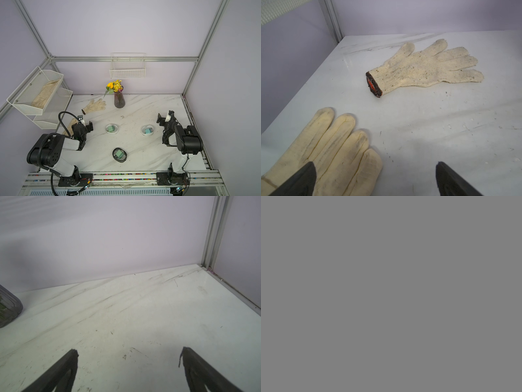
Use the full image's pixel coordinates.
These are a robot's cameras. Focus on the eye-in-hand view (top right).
From the fingertips, the distance to the knitted glove @ x=427, y=69 comes to 20.6 cm.
Relative to the end effector, the smooth cream glove @ x=329, y=153 falls on the left.
The approach-axis offset between the TCP and the smooth cream glove @ x=329, y=153 is 5.1 cm.
